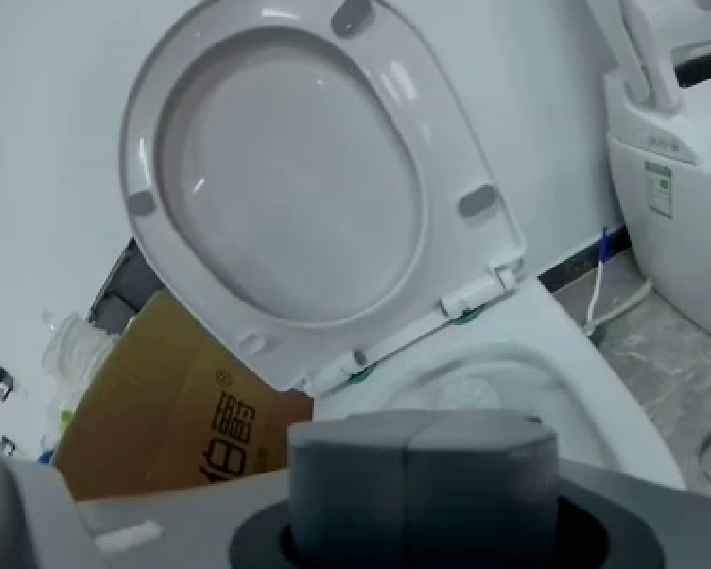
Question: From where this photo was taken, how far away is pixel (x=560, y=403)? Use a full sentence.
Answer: The camera is separated from pixel (x=560, y=403) by 23.1 centimetres.

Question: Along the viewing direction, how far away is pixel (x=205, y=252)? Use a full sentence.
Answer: The estimated depth of pixel (x=205, y=252) from the camera is 31.0 centimetres.

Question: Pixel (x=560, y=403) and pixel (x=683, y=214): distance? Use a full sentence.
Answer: Taking depth into account, pixel (x=560, y=403) and pixel (x=683, y=214) are 40.5 centimetres apart.

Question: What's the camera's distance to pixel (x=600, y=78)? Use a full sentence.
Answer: Along the camera's viewing axis, pixel (x=600, y=78) is 39.5 centimetres out.

